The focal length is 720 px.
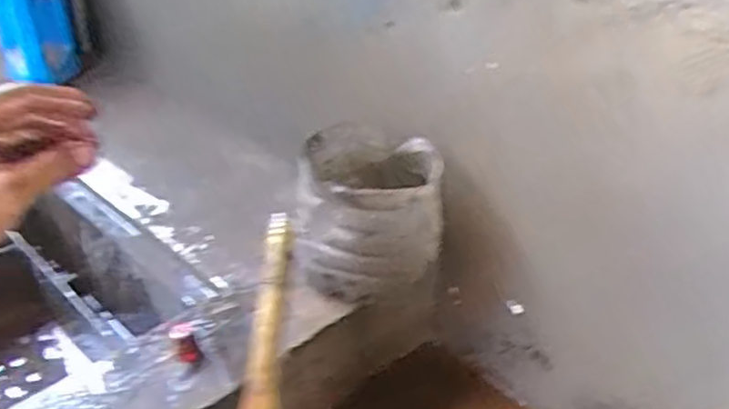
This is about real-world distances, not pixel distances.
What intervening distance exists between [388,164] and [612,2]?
332 mm

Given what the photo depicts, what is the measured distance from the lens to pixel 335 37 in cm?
97.6

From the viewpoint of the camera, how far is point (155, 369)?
73.2 cm

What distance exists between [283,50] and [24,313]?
0.546 meters

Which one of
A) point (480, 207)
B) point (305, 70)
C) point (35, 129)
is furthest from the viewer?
point (305, 70)

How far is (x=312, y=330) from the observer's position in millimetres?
798

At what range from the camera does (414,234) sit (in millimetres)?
760

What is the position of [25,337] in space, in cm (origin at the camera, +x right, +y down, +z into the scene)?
(-48.7, 19.1, 103.0)

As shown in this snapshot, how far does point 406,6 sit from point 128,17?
878 millimetres

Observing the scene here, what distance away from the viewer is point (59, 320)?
1.035 meters

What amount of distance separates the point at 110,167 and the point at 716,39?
2.781 feet

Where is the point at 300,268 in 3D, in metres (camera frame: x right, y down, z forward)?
(-0.072, 0.072, 0.811)

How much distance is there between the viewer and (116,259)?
0.991m

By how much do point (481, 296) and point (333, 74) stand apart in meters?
0.381

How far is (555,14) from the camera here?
2.210 feet

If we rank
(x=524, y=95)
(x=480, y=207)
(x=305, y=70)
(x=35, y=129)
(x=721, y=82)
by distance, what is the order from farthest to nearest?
1. (x=305, y=70)
2. (x=480, y=207)
3. (x=524, y=95)
4. (x=721, y=82)
5. (x=35, y=129)

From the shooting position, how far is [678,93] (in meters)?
0.608

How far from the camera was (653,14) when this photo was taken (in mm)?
601

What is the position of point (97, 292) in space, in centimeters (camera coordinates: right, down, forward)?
(-40.0, 13.2, 107.8)

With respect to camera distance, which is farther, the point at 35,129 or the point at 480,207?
the point at 480,207

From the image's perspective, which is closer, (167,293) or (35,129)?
(35,129)

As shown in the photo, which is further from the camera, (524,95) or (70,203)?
(70,203)

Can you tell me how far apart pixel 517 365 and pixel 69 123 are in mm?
606
